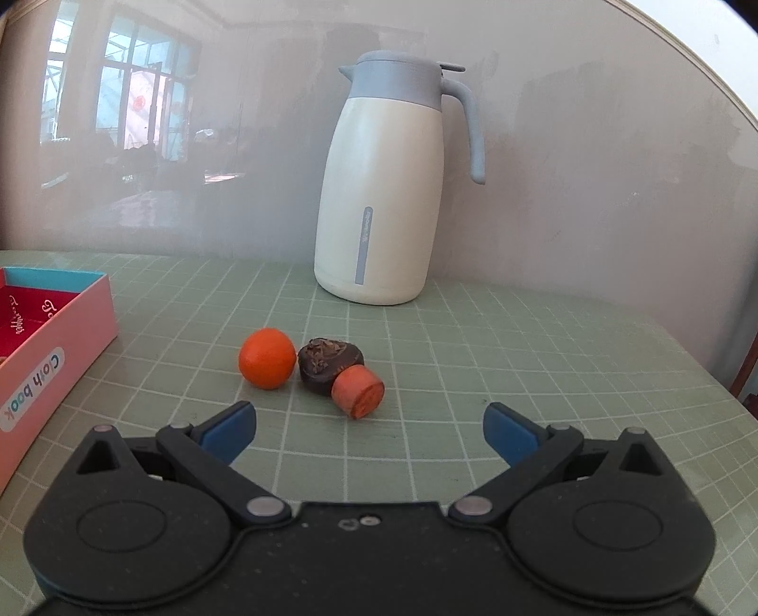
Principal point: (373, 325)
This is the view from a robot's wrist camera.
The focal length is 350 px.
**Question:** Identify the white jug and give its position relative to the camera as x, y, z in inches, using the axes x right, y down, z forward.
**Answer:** (0.5, -5.8, 12.1)

